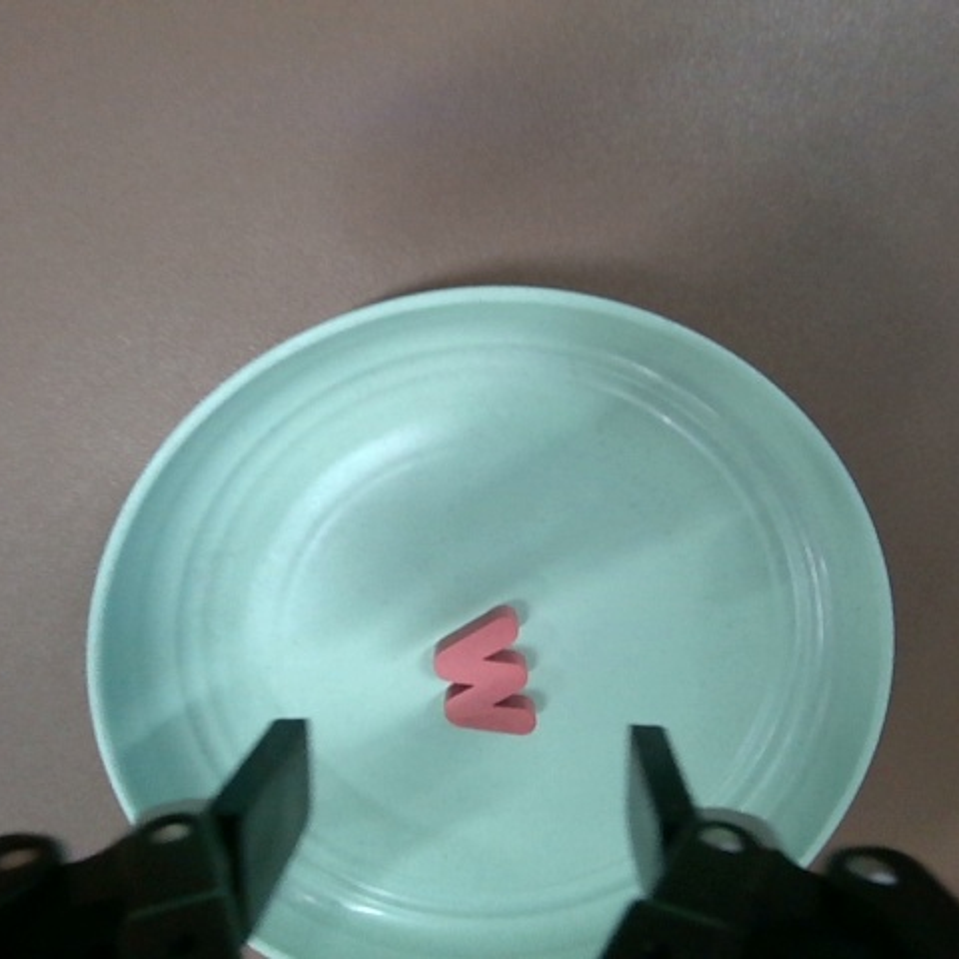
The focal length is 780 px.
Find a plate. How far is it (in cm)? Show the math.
Pixel: (442, 458)
Endpoints: (90, 623), (890, 623)
Size in the image = 890 − 90 = 800 px
Real size ≈ 19.2 cm
Depth = focal length × real size ÷ size in the image = 780 × 19.2 ÷ 800 = 18.7 cm
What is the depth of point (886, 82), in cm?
18.6
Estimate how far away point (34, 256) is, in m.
0.18
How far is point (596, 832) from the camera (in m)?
0.23
